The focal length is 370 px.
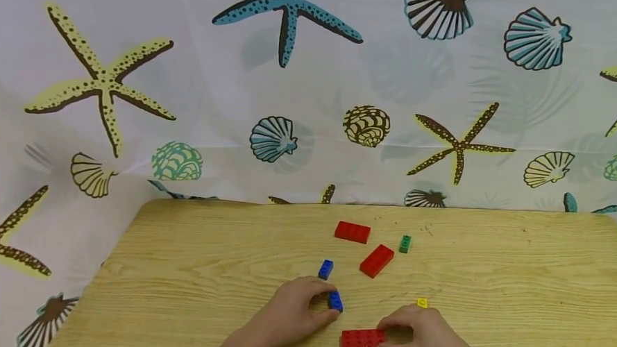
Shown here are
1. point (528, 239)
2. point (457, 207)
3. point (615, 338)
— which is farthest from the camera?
point (457, 207)

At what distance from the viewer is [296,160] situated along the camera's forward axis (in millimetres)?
727

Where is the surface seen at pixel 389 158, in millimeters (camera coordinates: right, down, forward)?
(153, -32, 683)

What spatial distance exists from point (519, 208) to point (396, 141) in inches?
13.76

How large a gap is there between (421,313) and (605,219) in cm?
53.0

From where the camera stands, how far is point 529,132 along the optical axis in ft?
1.939

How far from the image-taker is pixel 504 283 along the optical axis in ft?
2.001

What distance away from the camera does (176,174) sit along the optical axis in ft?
2.282

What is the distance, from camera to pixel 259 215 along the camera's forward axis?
0.788m

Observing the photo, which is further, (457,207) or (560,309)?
(457,207)

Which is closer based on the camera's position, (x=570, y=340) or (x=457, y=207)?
(x=570, y=340)

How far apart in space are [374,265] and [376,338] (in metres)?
0.138

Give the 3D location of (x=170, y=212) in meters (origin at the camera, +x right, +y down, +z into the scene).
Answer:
(-0.275, 0.086, 0.828)

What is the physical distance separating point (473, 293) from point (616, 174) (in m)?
0.396

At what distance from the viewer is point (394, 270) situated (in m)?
0.650

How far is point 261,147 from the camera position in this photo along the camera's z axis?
0.700m

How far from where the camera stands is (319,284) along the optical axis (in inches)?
22.16

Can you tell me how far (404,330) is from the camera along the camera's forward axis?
550 millimetres

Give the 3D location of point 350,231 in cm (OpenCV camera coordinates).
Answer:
(8.0, 12.2, 70.5)

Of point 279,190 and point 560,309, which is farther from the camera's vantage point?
point 279,190

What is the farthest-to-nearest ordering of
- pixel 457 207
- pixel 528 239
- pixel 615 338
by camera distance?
pixel 457 207, pixel 528 239, pixel 615 338

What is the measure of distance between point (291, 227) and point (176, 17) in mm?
439

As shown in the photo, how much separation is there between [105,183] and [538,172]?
78.9cm
